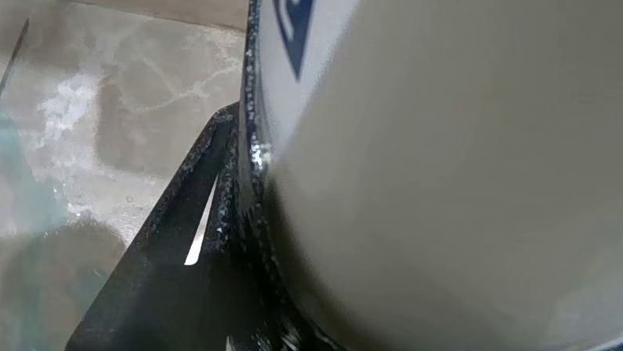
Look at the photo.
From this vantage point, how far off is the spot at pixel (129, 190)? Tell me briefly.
About 0.337 m from the camera.

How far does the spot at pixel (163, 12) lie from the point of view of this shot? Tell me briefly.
Estimated at 0.398 m.

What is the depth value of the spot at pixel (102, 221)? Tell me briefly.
It's about 0.322 m away.

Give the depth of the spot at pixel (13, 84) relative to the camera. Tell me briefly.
Looks like 0.346 m.

